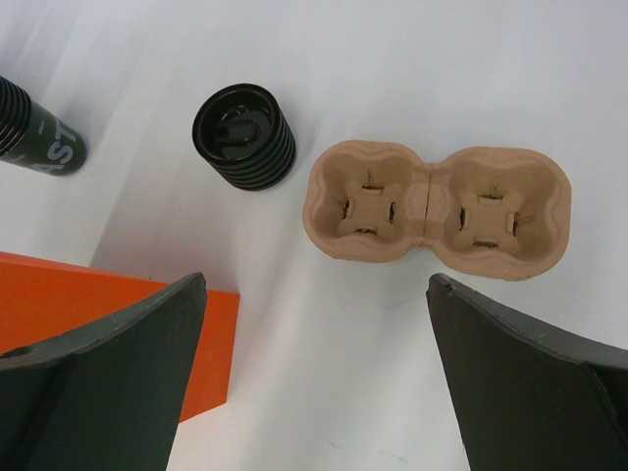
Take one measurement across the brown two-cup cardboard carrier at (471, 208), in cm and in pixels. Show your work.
Actual size ≈ 21.1 cm
Endpoints: (308, 188), (569, 221)
Size in the image = √((569 - 308)² + (221 - 188)²) = 263 px
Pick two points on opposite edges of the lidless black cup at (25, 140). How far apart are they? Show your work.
Actual size ≈ 7.0 cm
Endpoints: (9, 161), (48, 112)
Size in the image = √((48 - 9)² + (161 - 112)²) = 63 px
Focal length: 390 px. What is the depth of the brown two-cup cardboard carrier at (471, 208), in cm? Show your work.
Depth = focal length · actual size / size in the image = 390 · 21.1 / 263 = 31.3 cm
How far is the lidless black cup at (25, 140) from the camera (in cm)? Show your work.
Depth = focal length · actual size / size in the image = 390 · 7.0 / 63 = 43.3 cm
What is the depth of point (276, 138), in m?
0.359
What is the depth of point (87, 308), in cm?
21.7
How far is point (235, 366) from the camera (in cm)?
39.1
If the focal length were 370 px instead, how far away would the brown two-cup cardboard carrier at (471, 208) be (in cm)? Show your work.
Depth = focal length · actual size / size in the image = 370 · 21.1 / 263 = 29.7 cm
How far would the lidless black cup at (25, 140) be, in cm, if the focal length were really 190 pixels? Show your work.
Depth = focal length · actual size / size in the image = 190 · 7.0 / 63 = 21.1 cm
